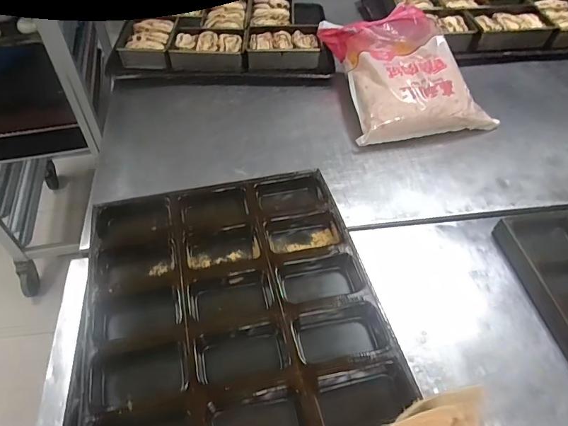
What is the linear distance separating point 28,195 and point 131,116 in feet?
2.704

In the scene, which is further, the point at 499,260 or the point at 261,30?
the point at 261,30

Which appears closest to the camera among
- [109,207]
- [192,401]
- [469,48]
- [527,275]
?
[192,401]

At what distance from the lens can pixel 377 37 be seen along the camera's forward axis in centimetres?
93.0

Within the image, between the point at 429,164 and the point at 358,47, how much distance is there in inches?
13.36

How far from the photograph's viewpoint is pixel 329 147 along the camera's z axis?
2.831 ft

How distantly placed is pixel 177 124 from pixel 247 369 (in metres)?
0.589

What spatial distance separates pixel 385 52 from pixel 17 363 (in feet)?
5.569

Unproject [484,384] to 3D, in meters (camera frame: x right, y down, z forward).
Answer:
(0.280, 0.242, 0.588)

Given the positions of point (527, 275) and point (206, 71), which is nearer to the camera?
point (527, 275)

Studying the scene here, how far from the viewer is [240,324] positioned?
55.2 cm

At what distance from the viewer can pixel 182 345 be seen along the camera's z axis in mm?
511

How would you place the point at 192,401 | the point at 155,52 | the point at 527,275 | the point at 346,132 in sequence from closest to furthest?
the point at 192,401 < the point at 527,275 < the point at 346,132 < the point at 155,52

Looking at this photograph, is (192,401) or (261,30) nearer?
(192,401)

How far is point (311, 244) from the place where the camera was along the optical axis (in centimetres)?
64.7

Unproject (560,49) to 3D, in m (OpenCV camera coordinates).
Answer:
(0.722, -0.430, 1.113)

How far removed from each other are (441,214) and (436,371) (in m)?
0.284

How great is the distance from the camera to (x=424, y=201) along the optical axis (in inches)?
30.61

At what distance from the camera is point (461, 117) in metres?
0.855

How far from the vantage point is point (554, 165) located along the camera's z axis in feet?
2.792

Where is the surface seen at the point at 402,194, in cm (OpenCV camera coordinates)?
(22.6, -3.6, 79.0)

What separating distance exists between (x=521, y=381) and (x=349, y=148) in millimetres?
501

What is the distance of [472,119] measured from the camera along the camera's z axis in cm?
87.6
